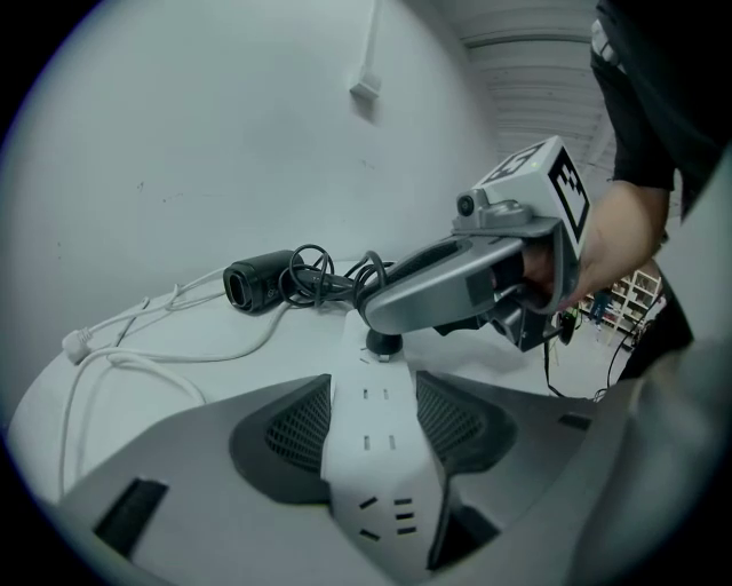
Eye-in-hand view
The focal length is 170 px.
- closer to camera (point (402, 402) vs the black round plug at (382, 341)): Point (402, 402).
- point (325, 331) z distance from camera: 19.4 centimeters.
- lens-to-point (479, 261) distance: 7.9 centimeters.
